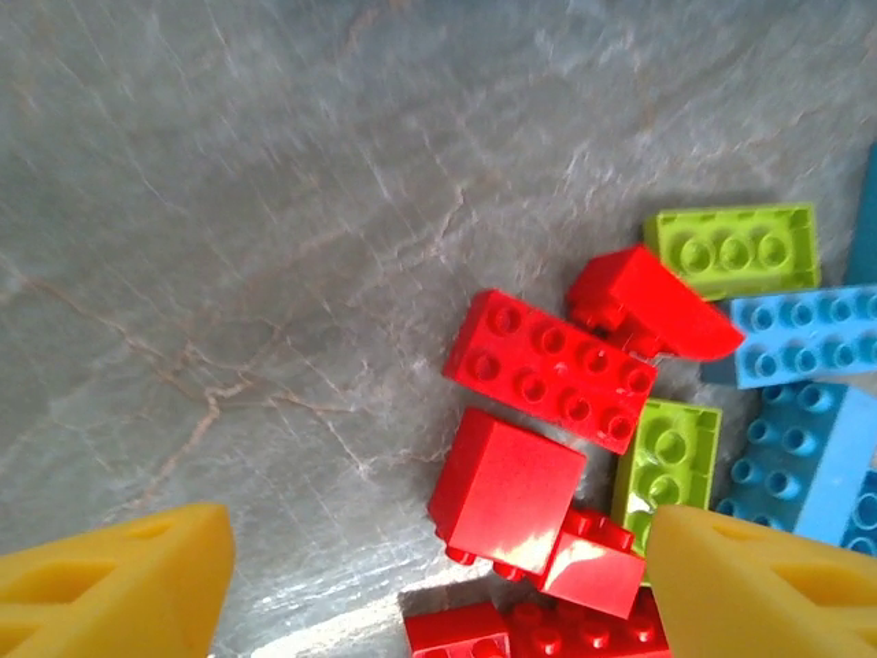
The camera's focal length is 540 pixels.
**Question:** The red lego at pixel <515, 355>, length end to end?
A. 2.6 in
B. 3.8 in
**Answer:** A

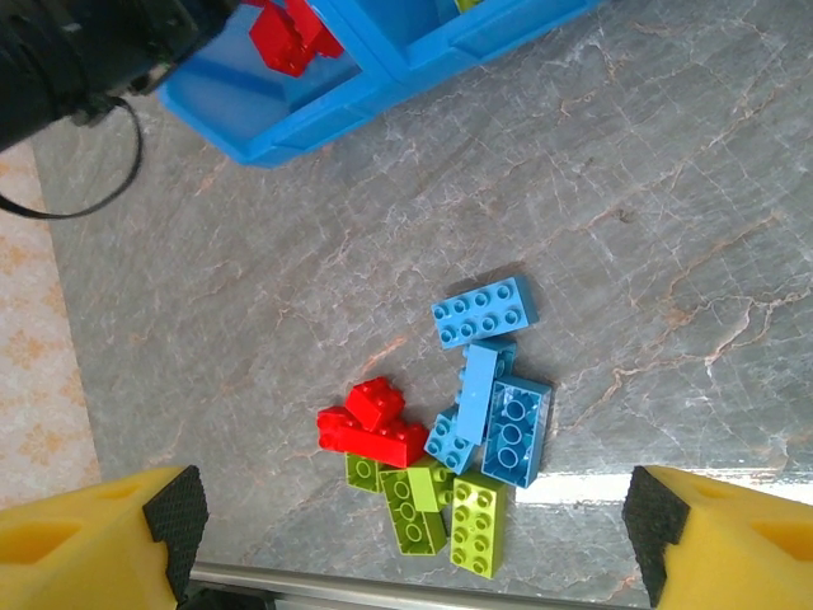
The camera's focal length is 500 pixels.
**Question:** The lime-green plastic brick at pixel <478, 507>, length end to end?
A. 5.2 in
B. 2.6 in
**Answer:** B

